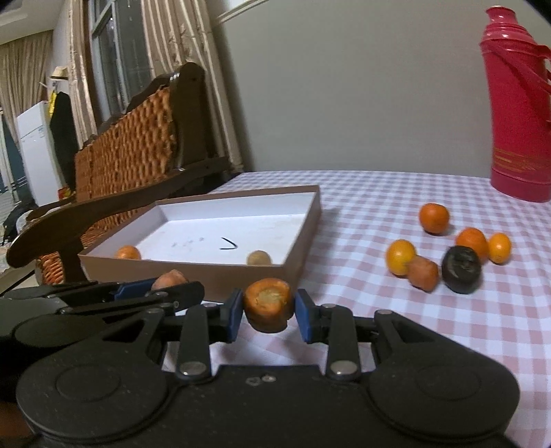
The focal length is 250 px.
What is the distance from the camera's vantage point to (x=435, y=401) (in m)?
0.038

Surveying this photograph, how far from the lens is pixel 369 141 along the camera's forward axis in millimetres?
565

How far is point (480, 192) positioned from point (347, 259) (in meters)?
0.320

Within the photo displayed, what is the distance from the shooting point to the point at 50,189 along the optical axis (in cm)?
198.4

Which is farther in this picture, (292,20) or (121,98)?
(121,98)

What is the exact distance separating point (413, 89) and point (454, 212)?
12.80 inches

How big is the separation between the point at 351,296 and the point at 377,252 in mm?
78

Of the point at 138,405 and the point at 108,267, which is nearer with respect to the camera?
the point at 138,405

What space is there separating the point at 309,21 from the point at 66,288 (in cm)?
72.3

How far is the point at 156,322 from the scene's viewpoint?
0.080 metres

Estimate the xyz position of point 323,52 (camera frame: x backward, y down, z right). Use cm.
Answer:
(-51.6, -45.4, 13.5)

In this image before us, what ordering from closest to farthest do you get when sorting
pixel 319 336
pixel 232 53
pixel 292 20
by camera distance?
1. pixel 319 336
2. pixel 292 20
3. pixel 232 53

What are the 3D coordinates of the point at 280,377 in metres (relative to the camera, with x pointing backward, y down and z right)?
(-0.055, 0.034, 0.003)

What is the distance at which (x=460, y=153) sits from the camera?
1.434 feet

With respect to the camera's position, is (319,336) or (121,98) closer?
(319,336)

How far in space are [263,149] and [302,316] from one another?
72.0 centimetres

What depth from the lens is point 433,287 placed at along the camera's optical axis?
0.615ft

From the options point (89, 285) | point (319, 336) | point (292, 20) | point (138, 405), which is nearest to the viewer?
point (138, 405)

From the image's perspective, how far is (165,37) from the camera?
2.148ft

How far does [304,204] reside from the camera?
0.381 meters

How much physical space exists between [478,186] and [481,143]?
0.129 meters

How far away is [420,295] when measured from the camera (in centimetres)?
19.1

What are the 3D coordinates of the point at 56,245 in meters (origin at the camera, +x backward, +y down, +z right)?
(-0.380, 0.023, -0.421)
